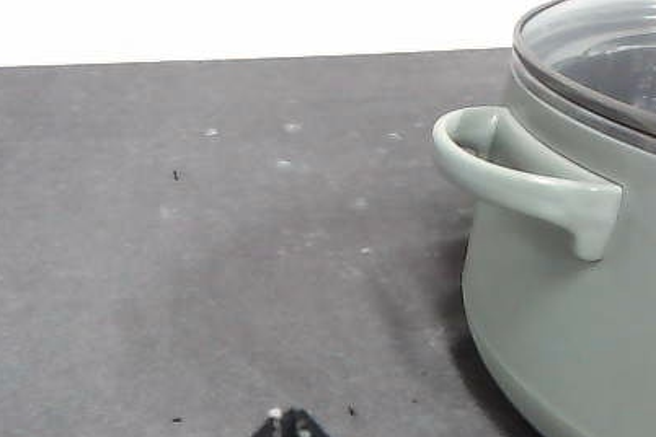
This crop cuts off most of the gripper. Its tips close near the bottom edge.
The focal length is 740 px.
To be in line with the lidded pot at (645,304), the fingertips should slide 102 millimetres right.
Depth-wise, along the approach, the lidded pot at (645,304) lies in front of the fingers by 84 millimetres.
